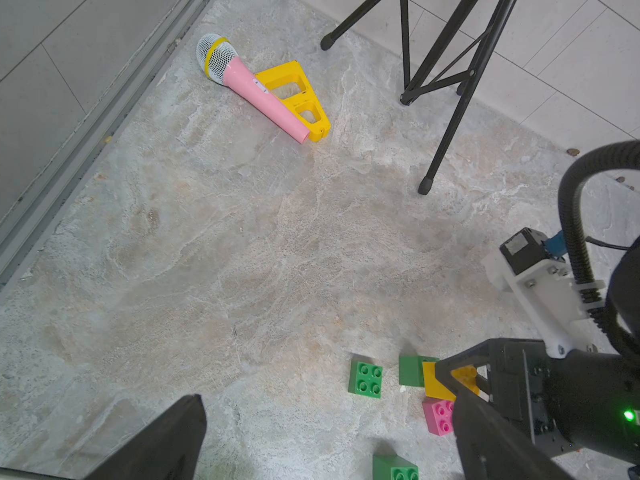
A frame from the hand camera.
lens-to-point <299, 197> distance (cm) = 36
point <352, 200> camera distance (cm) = 39
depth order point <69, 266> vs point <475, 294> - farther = point <475, 294>
